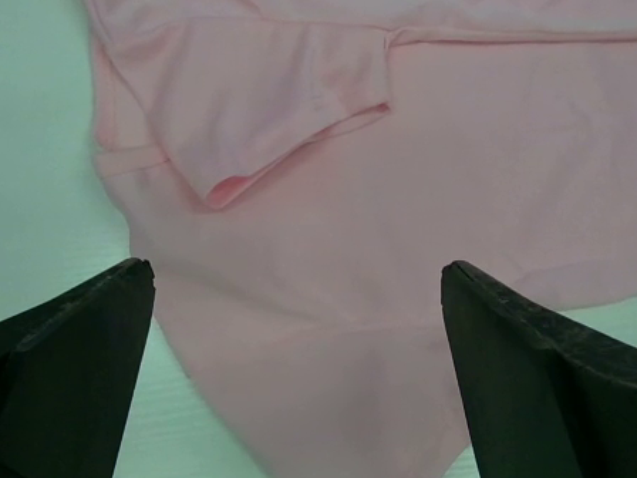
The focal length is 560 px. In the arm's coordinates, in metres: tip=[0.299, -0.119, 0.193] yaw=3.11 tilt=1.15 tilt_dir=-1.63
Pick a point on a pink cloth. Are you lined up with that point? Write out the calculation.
Pink cloth: pixel (541, 37)
Where the gripper would land if lowered straight down: (292, 317)
Gap right in the picture ≈ 0.160 m
Gap up in the picture ≈ 0.178 m
Picture right, in the arm's axes = (cos(yaw), sin(yaw)) = (cos(3.11), sin(3.11)) = (-1.000, 0.032)
Picture up, in the arm's axes = (-sin(yaw), cos(yaw)) = (-0.032, -1.000)
Move = gap right × picture right + gap up × picture up = 0.160 × (-1.000, 0.032) + 0.178 × (-0.032, -1.000) = (-0.166, -0.173) m
Goal = tip + move = (0.299, -0.119) + (-0.166, -0.173) = (0.133, -0.292) m
Length of the move = √((-0.166)² + (-0.173)²) = 0.240 m
Lined up (within 0.02 m)? 0.240 ≥ 0.02, so no
